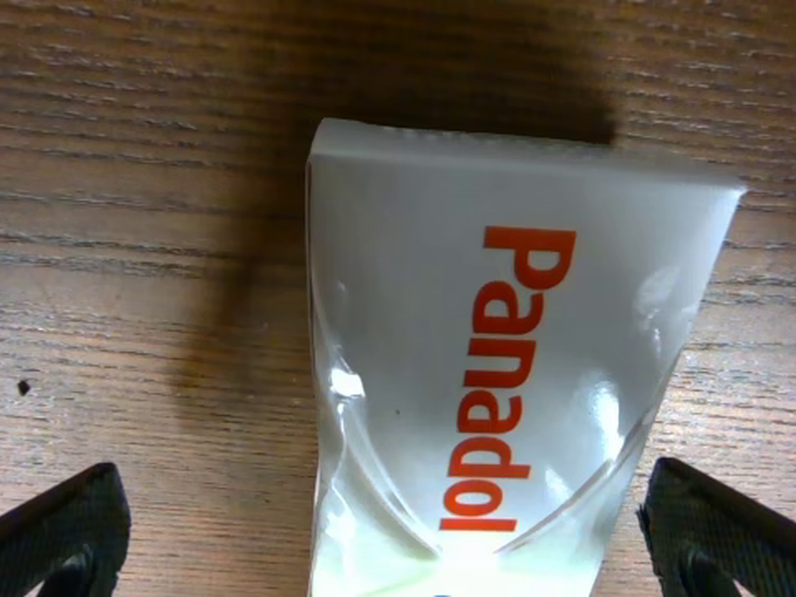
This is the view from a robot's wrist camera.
Input: How much lateral travel brings the tool tip in line with the white Panadol box at column 513, row 350 in centimetres?
Output: 1.8cm to the right.
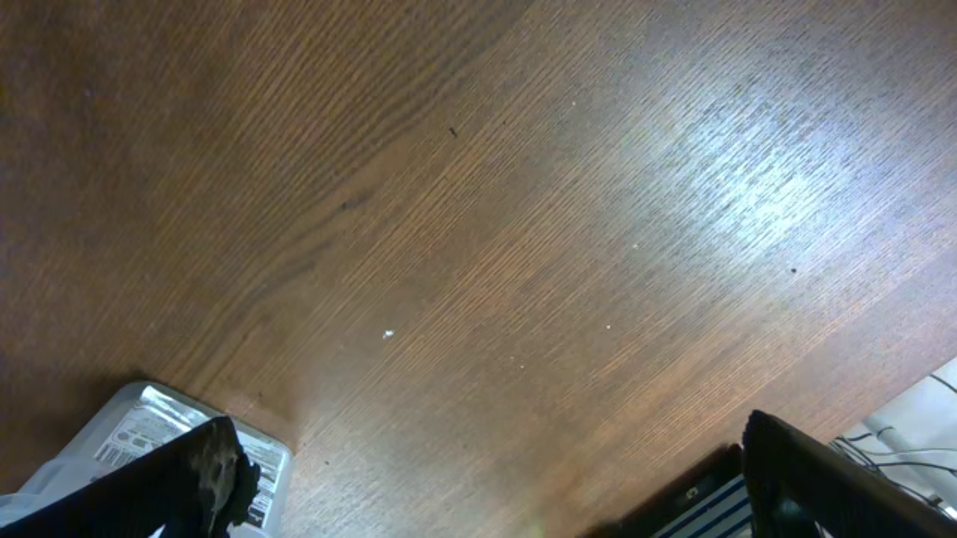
Input: How much lateral travel brings the tool tip in line with the grey label at column 142, row 431 in centimetres?
Output: 17.8cm to the left.
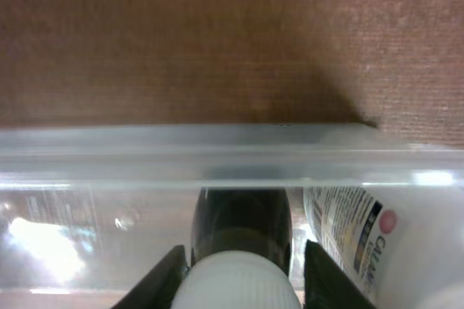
Input: How much lateral travel brings the tool tip in line with the container at column 88, row 158 in centimetres?
Output: 8.7cm to the left.
